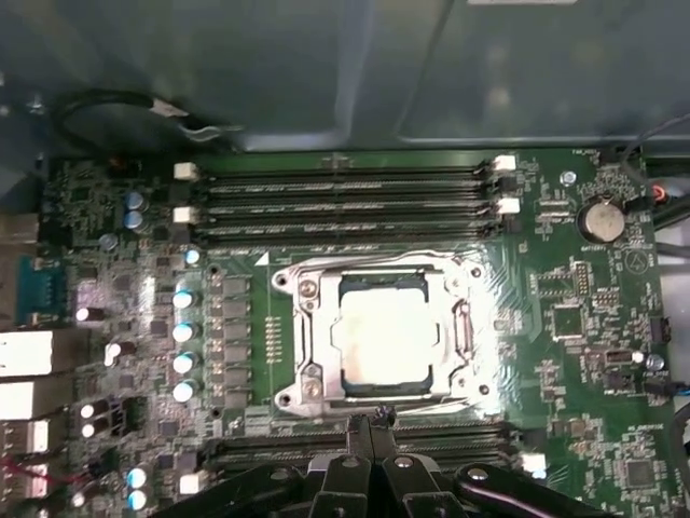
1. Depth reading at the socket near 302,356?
20.2 cm
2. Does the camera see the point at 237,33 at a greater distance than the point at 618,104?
no
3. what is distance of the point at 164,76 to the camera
14.9 cm
